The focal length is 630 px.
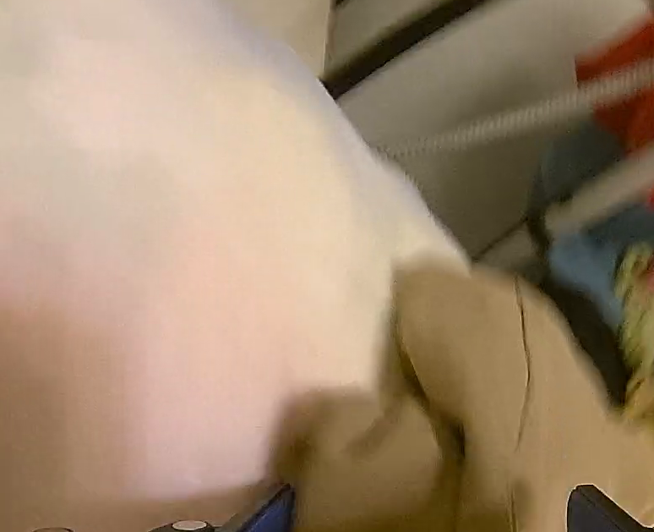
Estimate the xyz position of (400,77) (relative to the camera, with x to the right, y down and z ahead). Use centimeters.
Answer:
(15.1, -41.5, 134.9)

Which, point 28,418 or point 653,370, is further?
point 653,370

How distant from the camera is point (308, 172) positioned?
24.3 cm

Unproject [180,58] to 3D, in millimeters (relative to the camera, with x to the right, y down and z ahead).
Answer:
(-58, -80, 233)

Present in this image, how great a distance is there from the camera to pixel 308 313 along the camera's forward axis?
0.206 m

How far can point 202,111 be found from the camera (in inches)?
8.74

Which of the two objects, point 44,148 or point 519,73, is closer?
point 44,148

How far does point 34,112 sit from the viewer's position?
17.7 centimetres

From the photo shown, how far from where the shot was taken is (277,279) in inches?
8.04

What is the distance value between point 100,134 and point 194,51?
73mm

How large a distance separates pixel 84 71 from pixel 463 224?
1224mm

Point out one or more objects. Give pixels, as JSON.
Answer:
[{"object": "tan shirt", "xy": [431, 475]}]

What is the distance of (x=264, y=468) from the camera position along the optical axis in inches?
6.57

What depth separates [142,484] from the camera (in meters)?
0.144

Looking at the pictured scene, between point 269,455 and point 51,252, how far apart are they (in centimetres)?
8.1

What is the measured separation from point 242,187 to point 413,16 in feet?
2.134

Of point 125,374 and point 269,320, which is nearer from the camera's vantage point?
point 125,374

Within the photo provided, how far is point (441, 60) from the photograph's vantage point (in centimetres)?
129.6
